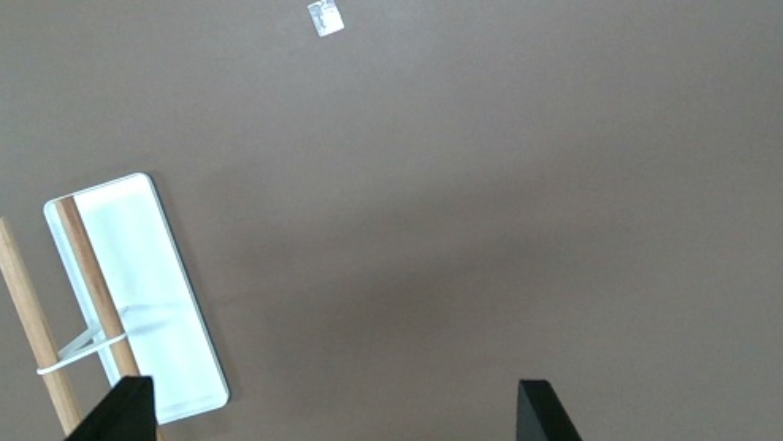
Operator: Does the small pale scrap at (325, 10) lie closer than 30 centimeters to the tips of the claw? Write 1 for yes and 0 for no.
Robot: 0
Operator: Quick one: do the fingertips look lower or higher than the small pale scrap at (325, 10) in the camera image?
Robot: lower
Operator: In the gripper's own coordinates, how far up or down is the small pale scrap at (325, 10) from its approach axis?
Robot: up by 16.2 centimeters
